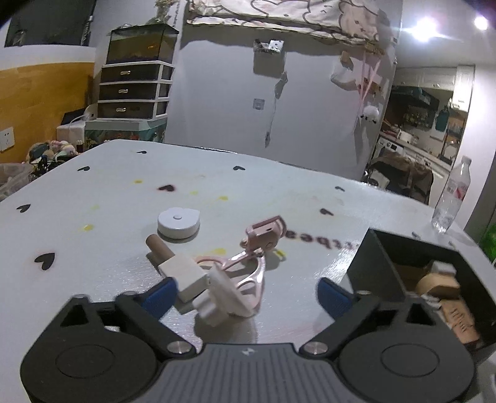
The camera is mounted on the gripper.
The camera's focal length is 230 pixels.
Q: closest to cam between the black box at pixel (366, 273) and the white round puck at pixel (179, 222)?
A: the black box
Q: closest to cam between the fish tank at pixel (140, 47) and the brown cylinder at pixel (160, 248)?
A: the brown cylinder
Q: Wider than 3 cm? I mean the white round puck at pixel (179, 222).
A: yes
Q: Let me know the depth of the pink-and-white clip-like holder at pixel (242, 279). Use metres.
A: about 0.237 m
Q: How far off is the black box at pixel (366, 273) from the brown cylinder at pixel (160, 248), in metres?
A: about 0.221 m
